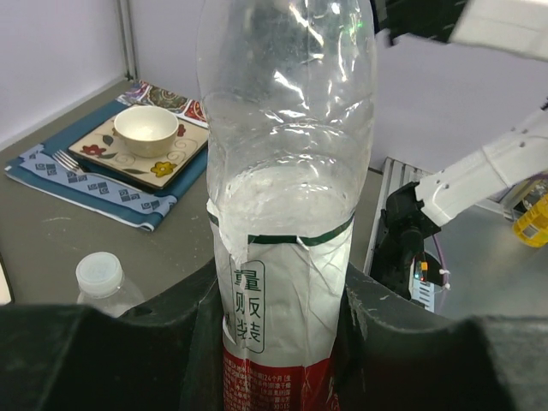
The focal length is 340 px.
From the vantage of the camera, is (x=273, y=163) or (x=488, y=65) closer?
(x=273, y=163)

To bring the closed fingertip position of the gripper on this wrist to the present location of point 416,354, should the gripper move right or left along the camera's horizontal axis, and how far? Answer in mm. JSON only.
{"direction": "right", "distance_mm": 19}

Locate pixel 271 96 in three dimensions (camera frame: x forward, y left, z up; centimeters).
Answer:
(7.9, 0.2, 2.6)

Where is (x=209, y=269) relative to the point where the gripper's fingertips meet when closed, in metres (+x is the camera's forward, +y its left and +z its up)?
(-0.040, 0.023, -0.001)

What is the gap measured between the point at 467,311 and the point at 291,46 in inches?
24.68

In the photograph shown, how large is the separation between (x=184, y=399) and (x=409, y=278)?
0.574m

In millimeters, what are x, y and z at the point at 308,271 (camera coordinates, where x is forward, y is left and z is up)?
(80, -7, -15)

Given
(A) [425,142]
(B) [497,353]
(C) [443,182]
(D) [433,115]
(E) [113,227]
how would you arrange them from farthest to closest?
(A) [425,142] > (D) [433,115] > (E) [113,227] > (C) [443,182] > (B) [497,353]

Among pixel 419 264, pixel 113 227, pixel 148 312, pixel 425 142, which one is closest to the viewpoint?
pixel 148 312

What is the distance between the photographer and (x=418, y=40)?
0.650 meters

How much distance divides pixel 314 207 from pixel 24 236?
59.2 cm

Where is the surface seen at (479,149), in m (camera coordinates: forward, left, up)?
(0.454, -0.276, 0.078)

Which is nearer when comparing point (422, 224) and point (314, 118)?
point (314, 118)

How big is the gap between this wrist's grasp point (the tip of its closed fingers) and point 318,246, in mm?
72

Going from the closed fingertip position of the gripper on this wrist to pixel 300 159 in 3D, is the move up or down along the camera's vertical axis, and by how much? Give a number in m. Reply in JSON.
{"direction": "up", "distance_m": 0.030}

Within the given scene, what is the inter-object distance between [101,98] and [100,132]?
16.5cm

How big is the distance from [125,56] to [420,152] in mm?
801

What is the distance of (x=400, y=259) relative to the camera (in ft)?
1.847

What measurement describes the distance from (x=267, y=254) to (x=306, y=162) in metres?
0.024

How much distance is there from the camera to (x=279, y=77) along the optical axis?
0.255ft

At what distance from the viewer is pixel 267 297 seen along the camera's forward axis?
0.080m

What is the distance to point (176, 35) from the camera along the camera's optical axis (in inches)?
31.83

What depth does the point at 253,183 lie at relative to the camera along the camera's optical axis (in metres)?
0.080

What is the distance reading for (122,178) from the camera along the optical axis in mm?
624

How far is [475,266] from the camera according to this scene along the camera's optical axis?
0.642 m

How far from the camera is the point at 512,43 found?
323mm

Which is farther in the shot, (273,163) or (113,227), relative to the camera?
(113,227)
